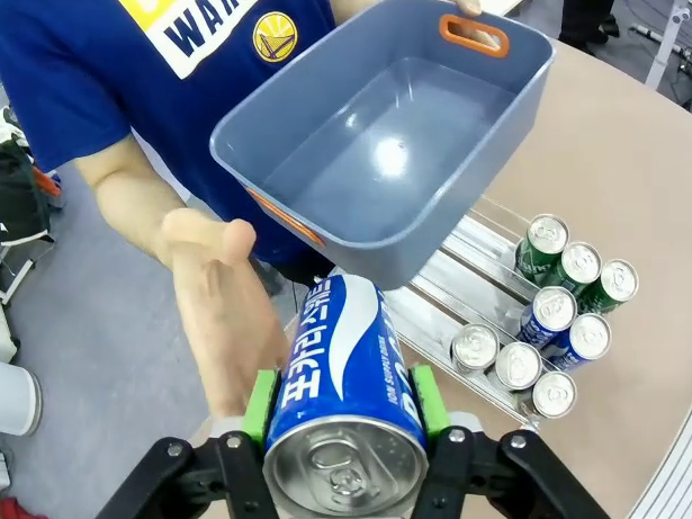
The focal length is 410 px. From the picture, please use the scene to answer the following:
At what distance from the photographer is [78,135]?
1.218 feet

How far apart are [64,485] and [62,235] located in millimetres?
1464

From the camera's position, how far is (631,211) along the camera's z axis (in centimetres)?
55.7

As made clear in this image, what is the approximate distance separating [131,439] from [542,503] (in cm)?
187.3

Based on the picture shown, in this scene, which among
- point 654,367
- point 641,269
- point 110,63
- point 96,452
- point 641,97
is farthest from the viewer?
point 96,452

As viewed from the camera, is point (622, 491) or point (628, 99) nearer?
point (622, 491)

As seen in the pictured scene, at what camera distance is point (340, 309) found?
16.0 cm

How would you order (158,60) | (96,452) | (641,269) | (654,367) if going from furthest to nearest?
(96,452), (641,269), (654,367), (158,60)

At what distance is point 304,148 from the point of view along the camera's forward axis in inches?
16.67

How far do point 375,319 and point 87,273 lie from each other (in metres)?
2.258

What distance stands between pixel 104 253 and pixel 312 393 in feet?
7.328

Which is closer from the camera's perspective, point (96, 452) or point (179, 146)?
point (179, 146)

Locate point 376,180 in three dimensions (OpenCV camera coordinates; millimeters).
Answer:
(30, -78, 394)

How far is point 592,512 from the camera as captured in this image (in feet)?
0.226

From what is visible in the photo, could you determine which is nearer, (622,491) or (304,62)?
(304,62)

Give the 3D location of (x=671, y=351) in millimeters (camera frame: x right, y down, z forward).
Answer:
(494, 139, 463)

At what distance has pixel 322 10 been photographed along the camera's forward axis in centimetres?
50.0

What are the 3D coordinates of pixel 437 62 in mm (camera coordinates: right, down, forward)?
(108, -234, 437)

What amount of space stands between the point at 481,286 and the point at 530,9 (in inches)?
95.17

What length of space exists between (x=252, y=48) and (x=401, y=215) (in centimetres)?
28.9

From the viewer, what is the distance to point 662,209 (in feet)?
1.784

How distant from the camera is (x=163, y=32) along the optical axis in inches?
14.43

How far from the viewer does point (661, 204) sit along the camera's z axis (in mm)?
548
